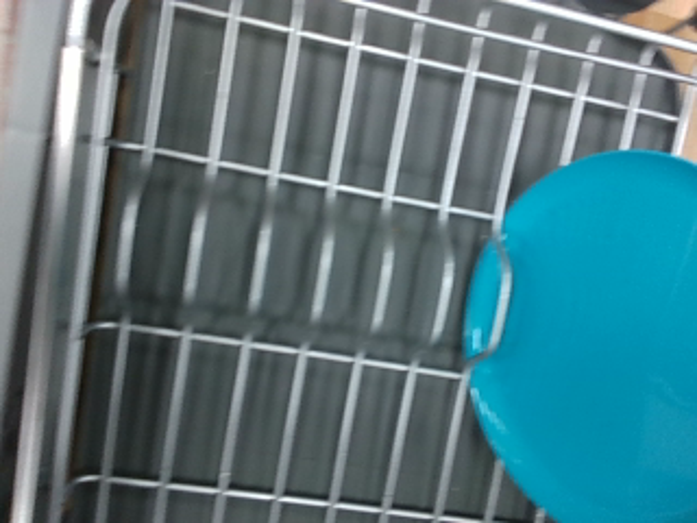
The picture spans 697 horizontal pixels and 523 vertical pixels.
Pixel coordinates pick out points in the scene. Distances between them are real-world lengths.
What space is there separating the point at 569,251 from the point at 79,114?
23.1cm

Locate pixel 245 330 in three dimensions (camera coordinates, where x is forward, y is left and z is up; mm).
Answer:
(367, 63, -38)

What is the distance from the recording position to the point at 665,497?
28.4cm

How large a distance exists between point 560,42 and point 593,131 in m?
0.053

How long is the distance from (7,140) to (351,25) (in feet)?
0.601

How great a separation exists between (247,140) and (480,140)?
12.9 cm

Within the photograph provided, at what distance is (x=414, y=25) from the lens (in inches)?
13.19

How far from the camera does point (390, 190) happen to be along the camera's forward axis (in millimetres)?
346

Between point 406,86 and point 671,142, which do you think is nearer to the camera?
point 406,86

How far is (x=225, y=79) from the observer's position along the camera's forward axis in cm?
32.8

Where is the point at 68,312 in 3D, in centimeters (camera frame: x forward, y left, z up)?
(30.0, 13.0, -2.3)

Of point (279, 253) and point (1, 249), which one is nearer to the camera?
point (1, 249)

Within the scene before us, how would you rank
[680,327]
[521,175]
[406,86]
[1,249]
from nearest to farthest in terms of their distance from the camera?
1. [1,249]
2. [680,327]
3. [406,86]
4. [521,175]

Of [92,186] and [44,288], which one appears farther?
[92,186]

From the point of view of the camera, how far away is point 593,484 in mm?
311

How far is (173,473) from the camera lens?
1.210ft

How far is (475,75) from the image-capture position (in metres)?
0.358

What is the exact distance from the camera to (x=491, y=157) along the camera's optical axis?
1.234 ft

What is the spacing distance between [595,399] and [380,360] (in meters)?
0.118

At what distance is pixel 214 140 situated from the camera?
1.086 ft

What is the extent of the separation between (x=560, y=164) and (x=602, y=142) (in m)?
0.040

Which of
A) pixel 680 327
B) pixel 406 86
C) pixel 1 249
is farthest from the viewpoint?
pixel 406 86

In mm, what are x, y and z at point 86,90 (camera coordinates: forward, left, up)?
(276, 113, 70)
